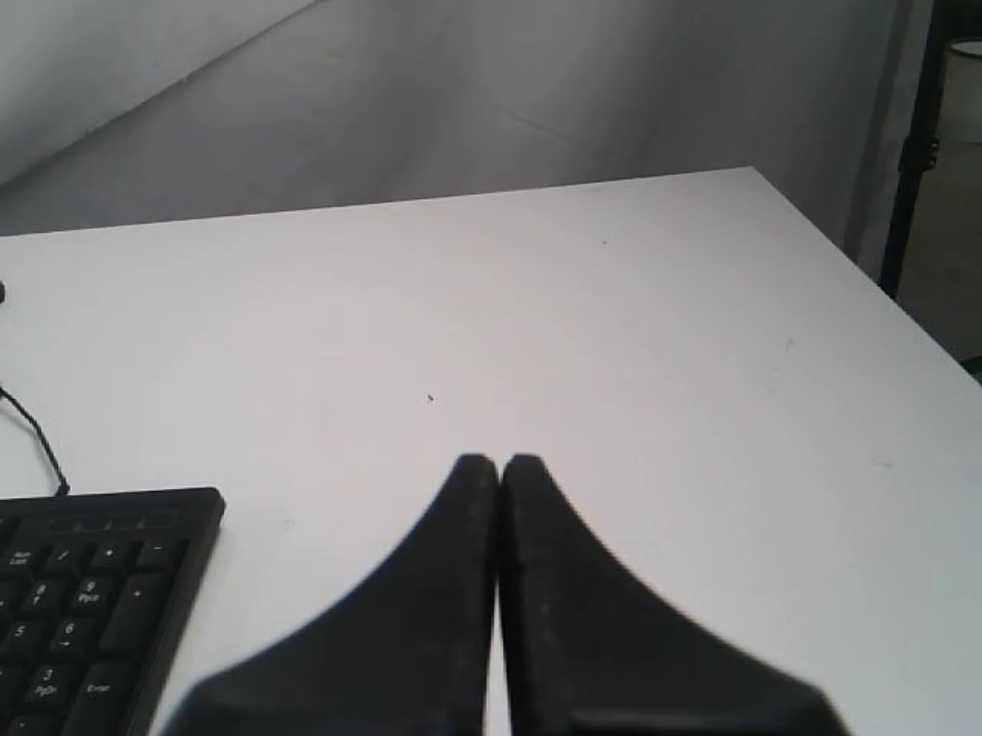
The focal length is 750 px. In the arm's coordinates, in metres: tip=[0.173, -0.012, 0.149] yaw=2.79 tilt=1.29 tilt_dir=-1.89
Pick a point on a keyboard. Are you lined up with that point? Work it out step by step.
Keyboard: at (85, 606)
Going straight down, the gripper lands: below the picture
Error right in the picture ≈ -0.167 m
Error up in the picture ≈ 0.098 m
Picture right, in the arm's axes = (cos(yaw), sin(yaw)) = (cos(2.79), sin(2.79)) = (-0.939, 0.344)
Picture up, in the arm's axes = (-sin(yaw), cos(yaw)) = (-0.344, -0.939)
Move = error right * picture right + error up * picture up = -0.167 * (-0.939, 0.344) + 0.098 * (-0.344, -0.939) = (0.123, -0.149) m
Target = tip + move = (0.173, -0.012) + (0.123, -0.149) = (0.296, -0.161) m
Distance to move = sqrt(0.123^2 + (-0.149)^2) = 0.193 m
Lined up (within 0.02 m)? 0.193 >= 0.02, so no
